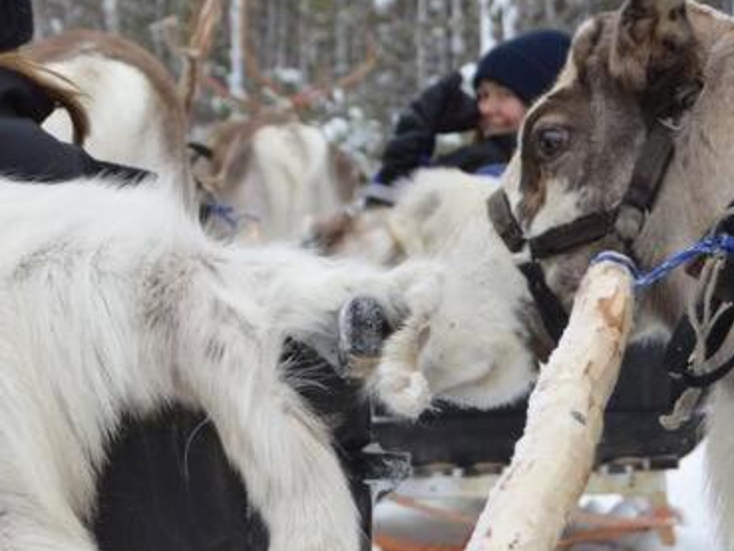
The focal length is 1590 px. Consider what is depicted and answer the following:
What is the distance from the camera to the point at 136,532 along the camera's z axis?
2.17 m

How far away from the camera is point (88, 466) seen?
82.8 inches

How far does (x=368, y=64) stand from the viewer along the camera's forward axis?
12178 mm

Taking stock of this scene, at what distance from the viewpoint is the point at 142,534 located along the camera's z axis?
2.17m

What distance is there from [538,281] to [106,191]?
5.10 feet

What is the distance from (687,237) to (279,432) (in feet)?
4.98

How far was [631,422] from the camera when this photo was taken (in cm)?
639

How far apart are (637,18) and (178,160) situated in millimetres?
2407

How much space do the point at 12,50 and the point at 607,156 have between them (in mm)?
1252

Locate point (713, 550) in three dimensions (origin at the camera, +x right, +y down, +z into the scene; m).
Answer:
(1.43, 1.14, 6.75)

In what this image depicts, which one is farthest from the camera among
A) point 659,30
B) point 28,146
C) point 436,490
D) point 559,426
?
point 436,490

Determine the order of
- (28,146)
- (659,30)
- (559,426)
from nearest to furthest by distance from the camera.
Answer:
(559,426), (28,146), (659,30)

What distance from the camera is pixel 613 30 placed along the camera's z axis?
3.32 metres

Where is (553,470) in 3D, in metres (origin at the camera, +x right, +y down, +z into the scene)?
(0.21, 0.22, 1.81)

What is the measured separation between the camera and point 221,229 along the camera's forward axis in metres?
3.38

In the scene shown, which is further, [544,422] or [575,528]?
[575,528]

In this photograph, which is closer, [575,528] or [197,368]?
[197,368]

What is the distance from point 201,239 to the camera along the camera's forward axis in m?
2.22

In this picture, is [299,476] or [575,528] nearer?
[299,476]

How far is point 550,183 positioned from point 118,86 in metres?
2.21

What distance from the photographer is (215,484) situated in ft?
7.10

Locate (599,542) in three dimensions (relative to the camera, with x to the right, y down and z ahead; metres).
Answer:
(1.05, 1.21, 7.28)

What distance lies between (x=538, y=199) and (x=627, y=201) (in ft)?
0.73
